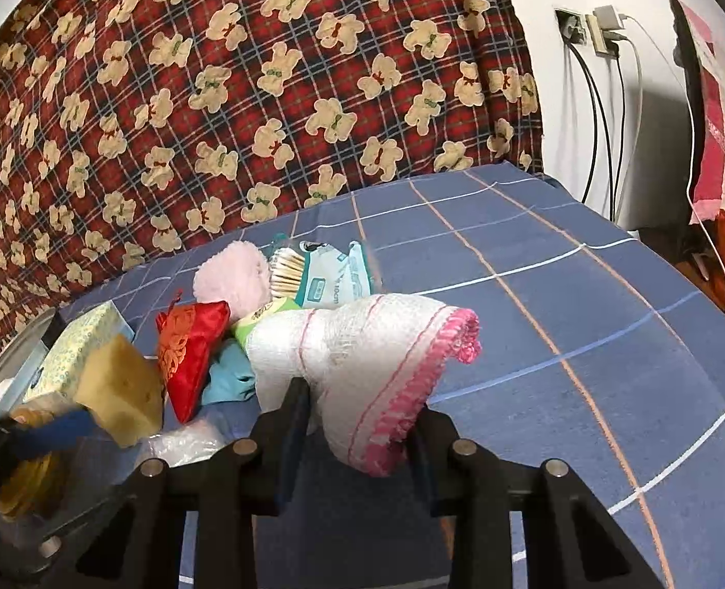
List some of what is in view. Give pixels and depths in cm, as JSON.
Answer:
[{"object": "red plaid blanket", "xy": [244, 79], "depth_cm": 35.4}, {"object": "turquoise cloth", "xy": [230, 377], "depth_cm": 17.3}, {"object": "red embroidered pouch", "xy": [189, 347], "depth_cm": 17.2}, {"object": "teal wipes packet", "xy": [332, 279], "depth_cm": 22.2}, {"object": "blue checked cloth", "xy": [579, 310], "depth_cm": 17.5}, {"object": "fluffy pink puff", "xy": [232, 279], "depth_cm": 22.1}]

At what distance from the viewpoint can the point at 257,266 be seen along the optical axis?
23.0 centimetres

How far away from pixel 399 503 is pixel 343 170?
44.4 centimetres

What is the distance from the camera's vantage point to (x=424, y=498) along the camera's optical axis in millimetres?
67

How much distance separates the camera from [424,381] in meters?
0.081

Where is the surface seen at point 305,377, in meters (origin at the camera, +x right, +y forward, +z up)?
(-0.021, 0.114, -0.031)

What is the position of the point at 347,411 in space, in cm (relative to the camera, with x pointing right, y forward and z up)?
(-0.4, 8.5, -3.3)

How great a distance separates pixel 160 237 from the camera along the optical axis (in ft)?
1.521

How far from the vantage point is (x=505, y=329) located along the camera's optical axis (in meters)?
0.182

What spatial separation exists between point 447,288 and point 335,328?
0.458 ft

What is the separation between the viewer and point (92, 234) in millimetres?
411

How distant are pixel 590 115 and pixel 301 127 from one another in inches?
20.97

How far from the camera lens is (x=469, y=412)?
14.4 cm

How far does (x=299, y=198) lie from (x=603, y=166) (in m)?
0.600

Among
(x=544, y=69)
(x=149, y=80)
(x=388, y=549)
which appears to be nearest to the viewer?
(x=388, y=549)

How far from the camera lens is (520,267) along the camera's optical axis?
0.227 m

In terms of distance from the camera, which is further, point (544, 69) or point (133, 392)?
point (544, 69)

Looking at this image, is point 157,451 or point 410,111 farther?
point 410,111
